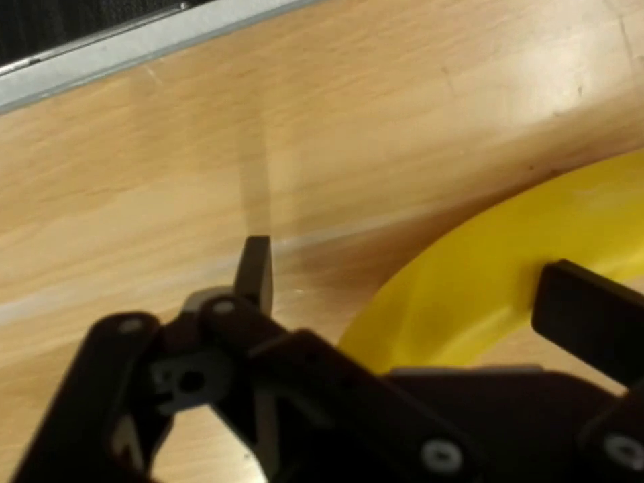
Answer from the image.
(1) how far away is pixel x=373, y=262 from the camera in this shot
Report lengths in centimeters. A rough figure will do. Number only.
Solution: 16
(2) how far away is pixel x=373, y=128 from the camera in this shot
Report lengths in centimeters. A rough figure will do. Number only.
Solution: 15
(3) how far away is pixel x=209, y=202 from the camera in this shot
Report lengths in centimeters. A rough figure will do. Number only.
Solution: 15
(4) how far away is pixel x=294, y=22 from the camera in this shot
Report lengths in centimeters. A rough figure will do. Number only.
Solution: 13
(5) how far away is pixel x=410, y=340 from the camera in this shot
Report lengths in centimeters. A rough figure will do. Number only.
Solution: 14
(6) how far away is pixel x=506, y=391 from the camera in this shot
Report lengths in centimeters. A rough figure will do. Number only.
Solution: 9
(7) Pixel x=373, y=262 from pixel x=373, y=128, distance? Report lengths in centimeters. A rough figure will do. Number only.
Solution: 4
